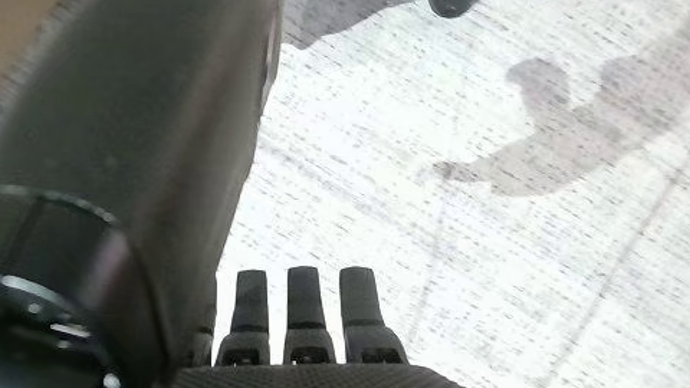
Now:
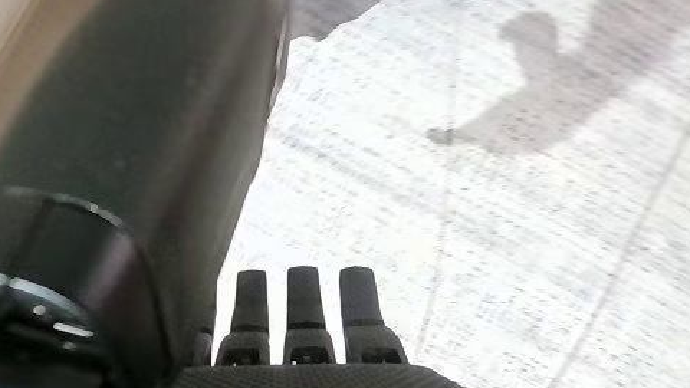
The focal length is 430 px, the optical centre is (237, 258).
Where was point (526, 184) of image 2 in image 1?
[487, 202]
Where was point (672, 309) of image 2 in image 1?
[626, 338]
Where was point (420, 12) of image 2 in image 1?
[395, 27]
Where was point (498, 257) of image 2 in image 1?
[455, 273]
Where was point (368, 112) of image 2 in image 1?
[338, 120]
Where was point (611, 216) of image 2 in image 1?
[570, 240]
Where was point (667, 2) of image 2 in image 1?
[638, 35]
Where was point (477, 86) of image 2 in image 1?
[446, 103]
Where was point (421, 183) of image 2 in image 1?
[385, 193]
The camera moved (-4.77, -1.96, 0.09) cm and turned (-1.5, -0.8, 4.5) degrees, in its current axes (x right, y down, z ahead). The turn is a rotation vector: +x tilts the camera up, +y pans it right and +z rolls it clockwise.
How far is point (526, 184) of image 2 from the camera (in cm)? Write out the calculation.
Same point in image 1: (487, 202)
Lens distortion: small
Corrected for the turn = (487, 202) rotated by (1.5, 0.8, -4.5) degrees = (491, 170)
Shift in x = 491 - 526 = -35 px
Pixels from centre = 491 - 237 = 254 px
Depth = (focal length × move right - pixels from centre × move ahead) / shift = (430 × (-4.77) - 254 × 0.09) / (-35) = (-2051.1 - 22.86) / (-35) = -2073.96 / (-35) = 59.3 cm
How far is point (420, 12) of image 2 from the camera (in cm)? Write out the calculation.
Same point in image 1: (395, 27)
Lens distortion: small
Corrected for the turn = (395, 27) rotated by (1.5, 0.8, -4.5) degrees = (385, -1)
Shift in x = 385 - 420 = -35 px
Pixels from centre = 385 - 237 = 148 px
Depth = (focal length × move right - pixels from centre × move ahead) / shift = (430 × (-4.77) - 148 × 0.09) / (-35) = (-2051.1 - 13.32) / (-35) = -2064.42 / (-35) = 59.0 cm
